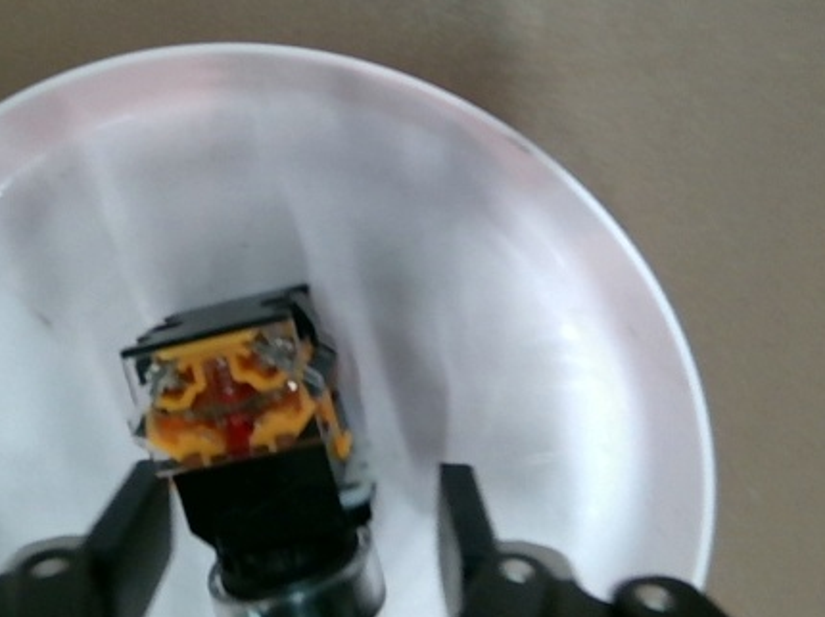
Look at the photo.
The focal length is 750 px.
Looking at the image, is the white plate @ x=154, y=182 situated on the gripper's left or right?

left

